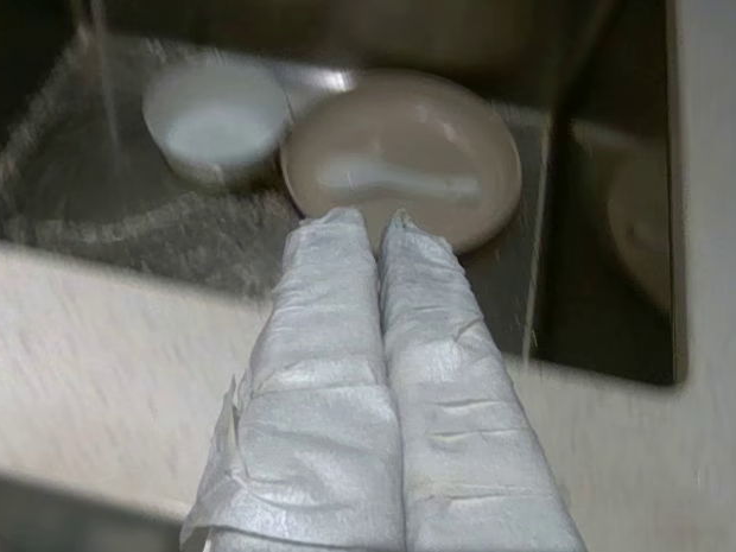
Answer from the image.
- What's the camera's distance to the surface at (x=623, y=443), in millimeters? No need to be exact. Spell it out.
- two hundred ninety-five millimetres
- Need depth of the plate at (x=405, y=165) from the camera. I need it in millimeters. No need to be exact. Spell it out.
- six hundred twenty-five millimetres
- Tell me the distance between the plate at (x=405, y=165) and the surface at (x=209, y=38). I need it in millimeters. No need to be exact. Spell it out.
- two hundred twenty-two millimetres
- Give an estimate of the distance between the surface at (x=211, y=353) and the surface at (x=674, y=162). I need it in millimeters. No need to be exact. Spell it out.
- two hundred fifty-one millimetres
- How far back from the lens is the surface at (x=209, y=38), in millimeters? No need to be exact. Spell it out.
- six hundred eighty-four millimetres
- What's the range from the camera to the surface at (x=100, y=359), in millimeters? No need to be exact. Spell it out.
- two hundred eighty-three millimetres
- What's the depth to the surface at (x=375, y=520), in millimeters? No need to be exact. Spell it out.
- seventy-six millimetres
